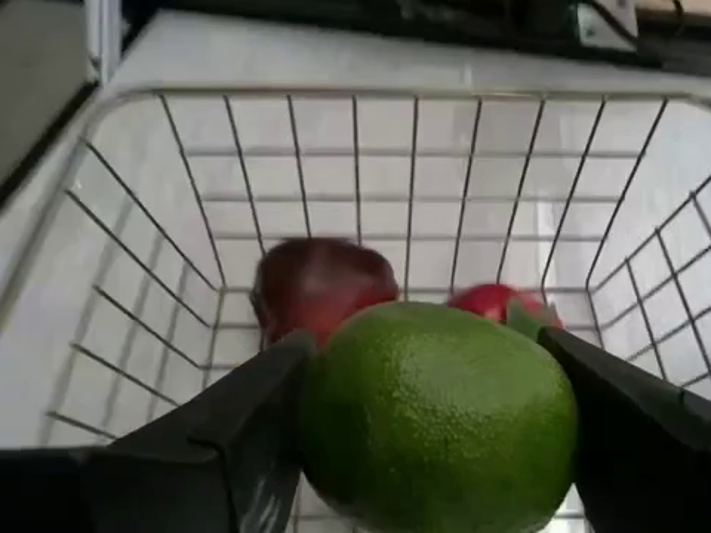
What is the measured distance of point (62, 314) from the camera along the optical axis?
306 millimetres

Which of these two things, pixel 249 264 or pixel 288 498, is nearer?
pixel 288 498

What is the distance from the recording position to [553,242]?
1.047 ft

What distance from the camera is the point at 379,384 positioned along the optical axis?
79mm

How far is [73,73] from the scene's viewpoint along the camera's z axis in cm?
45.2

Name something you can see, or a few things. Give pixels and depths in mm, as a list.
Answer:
- round green fruit (437, 422): 74 mm

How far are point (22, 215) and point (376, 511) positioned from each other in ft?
1.213

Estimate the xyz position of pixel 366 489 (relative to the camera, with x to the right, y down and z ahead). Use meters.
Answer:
(0.002, 0.035, 0.076)

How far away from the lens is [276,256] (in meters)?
0.252

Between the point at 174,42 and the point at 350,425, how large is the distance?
510mm

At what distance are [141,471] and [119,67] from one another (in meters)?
0.499

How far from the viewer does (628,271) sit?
1.036 feet

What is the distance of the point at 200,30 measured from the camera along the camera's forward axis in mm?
497

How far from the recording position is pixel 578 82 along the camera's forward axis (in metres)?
0.435

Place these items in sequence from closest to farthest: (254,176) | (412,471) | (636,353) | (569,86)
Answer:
(412,471)
(636,353)
(254,176)
(569,86)

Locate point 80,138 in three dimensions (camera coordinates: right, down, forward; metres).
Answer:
(-0.110, -0.051, 0.198)

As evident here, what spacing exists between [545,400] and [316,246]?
183 millimetres

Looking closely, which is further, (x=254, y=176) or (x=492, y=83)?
(x=492, y=83)
